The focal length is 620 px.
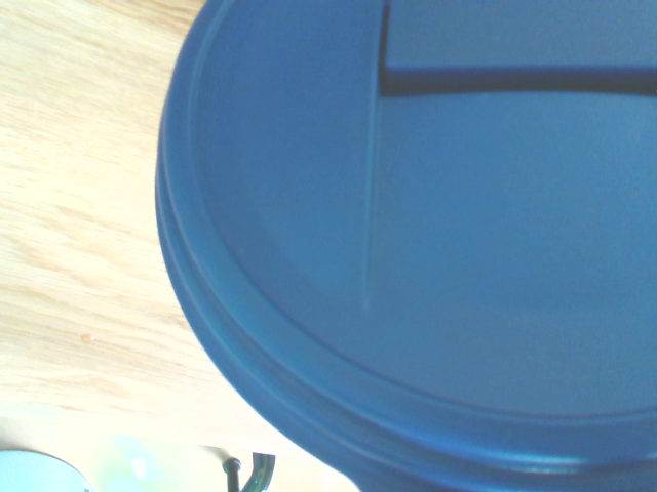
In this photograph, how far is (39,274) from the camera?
1.128 feet

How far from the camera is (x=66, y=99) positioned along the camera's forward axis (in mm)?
304

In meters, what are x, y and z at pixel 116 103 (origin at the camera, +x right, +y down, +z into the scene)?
(-0.105, -0.068, 0.309)

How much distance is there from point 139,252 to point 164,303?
0.036 m

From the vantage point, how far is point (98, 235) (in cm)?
33.9

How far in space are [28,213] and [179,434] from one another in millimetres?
175

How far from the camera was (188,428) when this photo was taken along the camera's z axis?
0.411 m

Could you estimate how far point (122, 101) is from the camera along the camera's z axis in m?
0.309

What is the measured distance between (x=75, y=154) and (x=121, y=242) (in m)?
0.054

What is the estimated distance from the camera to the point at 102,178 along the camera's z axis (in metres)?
0.325

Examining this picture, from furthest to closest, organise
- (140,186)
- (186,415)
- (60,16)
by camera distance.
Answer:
1. (186,415)
2. (140,186)
3. (60,16)

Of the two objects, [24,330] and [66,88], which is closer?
[66,88]

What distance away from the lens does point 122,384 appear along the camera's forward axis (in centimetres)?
38.6

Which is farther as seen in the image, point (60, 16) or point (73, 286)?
point (73, 286)

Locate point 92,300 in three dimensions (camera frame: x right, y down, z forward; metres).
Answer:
(-0.135, 0.034, 0.357)

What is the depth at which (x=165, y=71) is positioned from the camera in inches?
12.06

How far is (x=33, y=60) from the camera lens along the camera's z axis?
29.3 centimetres

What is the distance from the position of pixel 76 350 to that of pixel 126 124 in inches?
5.62

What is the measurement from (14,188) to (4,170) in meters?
0.010

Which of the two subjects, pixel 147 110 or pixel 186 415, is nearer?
pixel 147 110

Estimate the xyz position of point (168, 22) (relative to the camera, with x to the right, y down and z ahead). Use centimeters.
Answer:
(-7.6, -10.3, 29.6)

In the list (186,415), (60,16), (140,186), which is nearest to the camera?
(60,16)

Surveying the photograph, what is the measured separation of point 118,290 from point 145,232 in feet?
0.133
